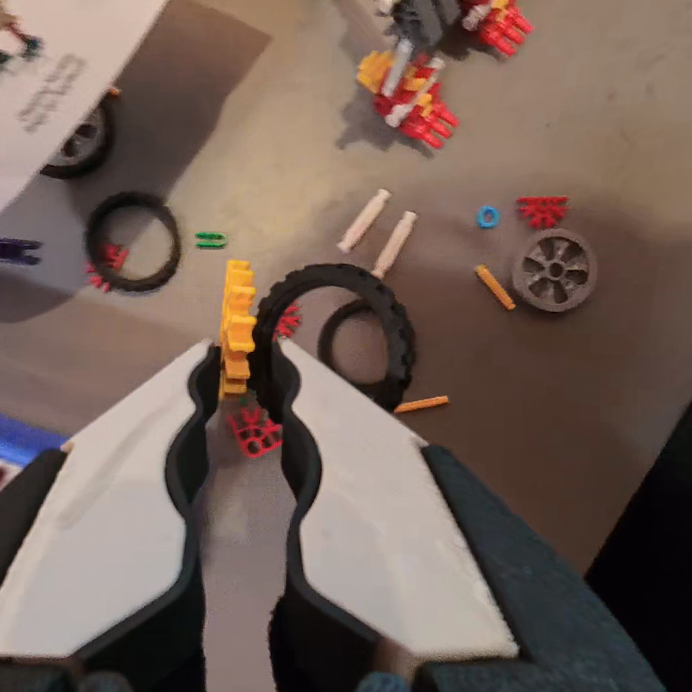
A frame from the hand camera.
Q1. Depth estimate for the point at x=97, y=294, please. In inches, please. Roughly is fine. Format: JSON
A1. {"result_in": 9}

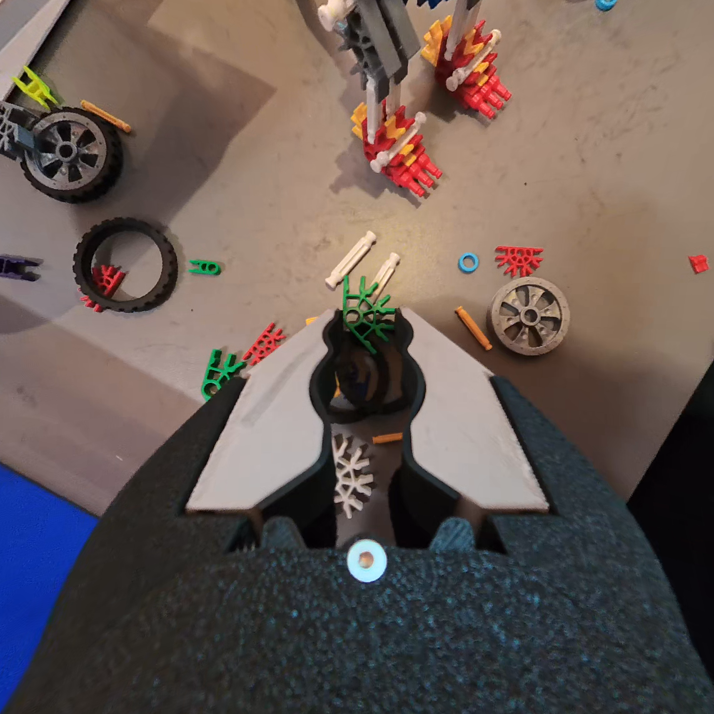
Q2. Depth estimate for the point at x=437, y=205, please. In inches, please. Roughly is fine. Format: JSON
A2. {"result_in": 7}

